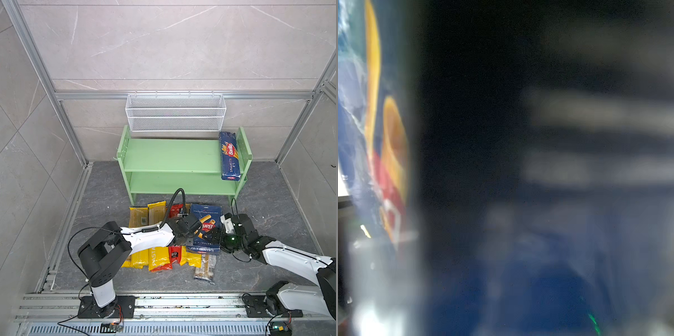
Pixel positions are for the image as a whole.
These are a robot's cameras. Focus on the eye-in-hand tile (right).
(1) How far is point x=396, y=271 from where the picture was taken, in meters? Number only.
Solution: 0.071
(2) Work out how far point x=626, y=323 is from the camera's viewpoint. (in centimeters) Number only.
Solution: 6.5
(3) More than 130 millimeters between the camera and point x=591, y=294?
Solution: No.
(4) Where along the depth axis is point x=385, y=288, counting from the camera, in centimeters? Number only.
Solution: 7.3
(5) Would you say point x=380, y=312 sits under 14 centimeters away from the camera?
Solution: Yes.
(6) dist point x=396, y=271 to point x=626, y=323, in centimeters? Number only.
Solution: 8.2
